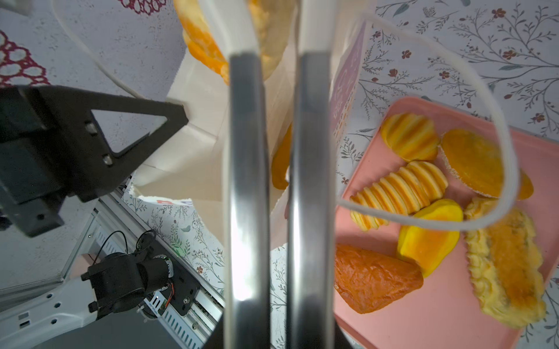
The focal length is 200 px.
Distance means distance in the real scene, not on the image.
Report the point-to-point distance between point (154, 217) and point (190, 106).

About 0.420 meters

Tell me which of point (190, 106) and point (154, 217) is more distant from the lens.

Point (154, 217)

How much distance separates the camera from point (151, 190)?

About 0.175 meters

Report the depth value at point (369, 49).

About 0.393 meters

